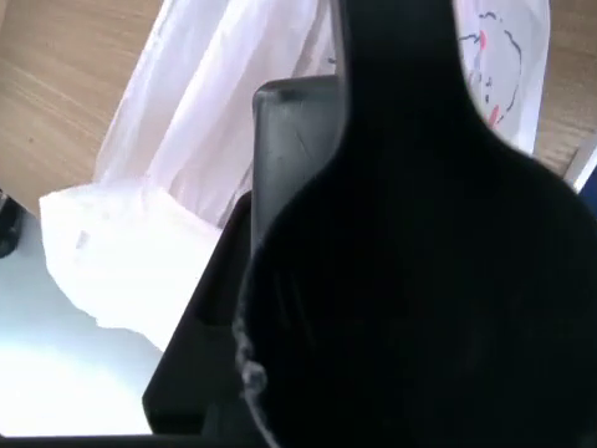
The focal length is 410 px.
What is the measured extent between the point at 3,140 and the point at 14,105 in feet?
0.124

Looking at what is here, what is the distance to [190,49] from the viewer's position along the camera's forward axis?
0.742ft

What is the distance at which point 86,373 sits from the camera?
1332 mm

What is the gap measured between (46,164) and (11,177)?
55mm

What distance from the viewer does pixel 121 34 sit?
35.6 cm

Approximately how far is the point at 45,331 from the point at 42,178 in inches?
51.55

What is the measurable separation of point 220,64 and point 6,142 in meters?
0.315

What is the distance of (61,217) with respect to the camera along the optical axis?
0.229m

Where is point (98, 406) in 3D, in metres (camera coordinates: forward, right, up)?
(1.297, -0.640, -0.585)

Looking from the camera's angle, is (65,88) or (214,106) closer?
(214,106)

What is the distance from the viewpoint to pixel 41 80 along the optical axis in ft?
1.306

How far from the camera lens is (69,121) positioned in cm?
37.5

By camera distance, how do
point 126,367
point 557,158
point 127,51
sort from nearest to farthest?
point 557,158, point 127,51, point 126,367

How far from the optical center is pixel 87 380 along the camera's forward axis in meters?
1.327

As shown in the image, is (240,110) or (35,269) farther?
(35,269)

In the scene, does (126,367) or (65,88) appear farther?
(126,367)

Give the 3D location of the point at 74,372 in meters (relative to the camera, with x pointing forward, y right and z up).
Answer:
(1.356, -0.753, -0.499)

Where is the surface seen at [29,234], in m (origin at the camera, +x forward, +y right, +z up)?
(1.520, -1.015, -0.039)

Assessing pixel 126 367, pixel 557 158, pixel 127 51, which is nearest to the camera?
pixel 557 158

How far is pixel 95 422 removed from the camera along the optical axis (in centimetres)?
129.8

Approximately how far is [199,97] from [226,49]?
0.031m

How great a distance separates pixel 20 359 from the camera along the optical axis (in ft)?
4.816

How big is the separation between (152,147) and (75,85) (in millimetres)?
201
